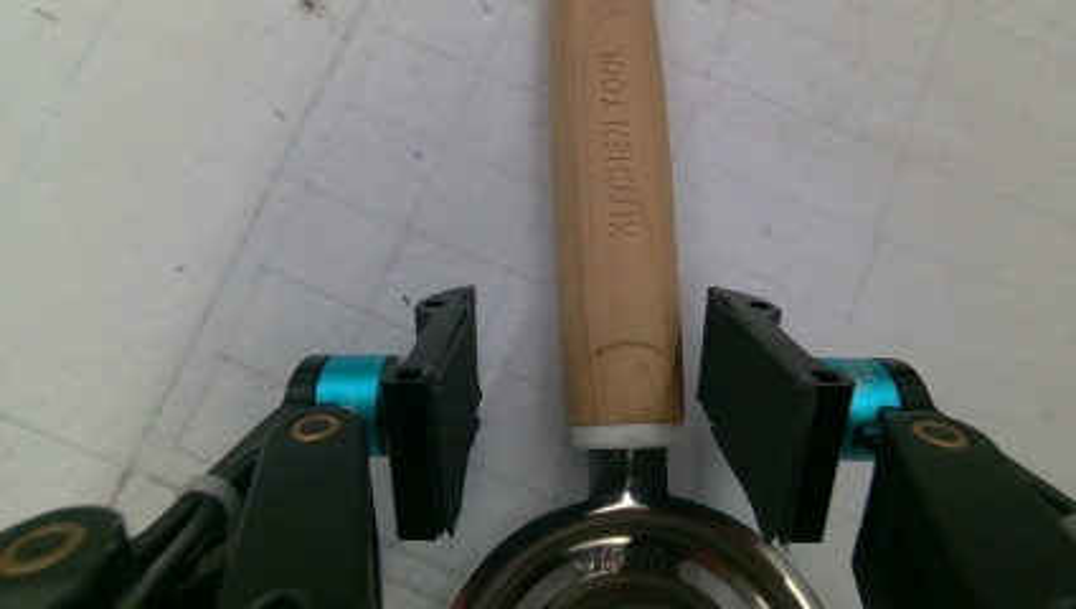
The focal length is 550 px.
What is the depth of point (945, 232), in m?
0.122
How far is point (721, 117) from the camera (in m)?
0.124
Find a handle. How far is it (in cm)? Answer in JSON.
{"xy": [617, 277], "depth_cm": 9.9}
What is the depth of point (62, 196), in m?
0.116
